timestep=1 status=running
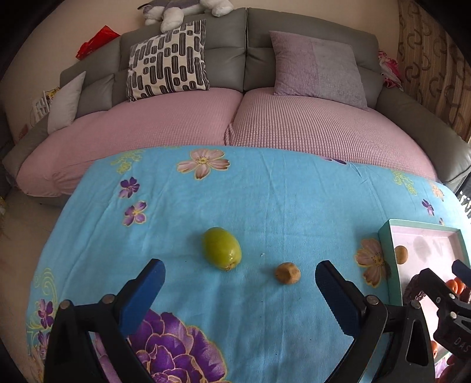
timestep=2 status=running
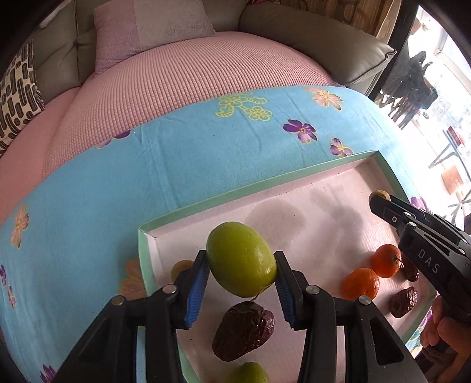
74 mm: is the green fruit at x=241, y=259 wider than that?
No

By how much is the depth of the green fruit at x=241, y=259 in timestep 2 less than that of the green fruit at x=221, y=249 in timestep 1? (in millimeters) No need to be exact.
86 mm

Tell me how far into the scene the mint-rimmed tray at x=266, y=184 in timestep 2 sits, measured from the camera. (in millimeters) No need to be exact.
155 mm

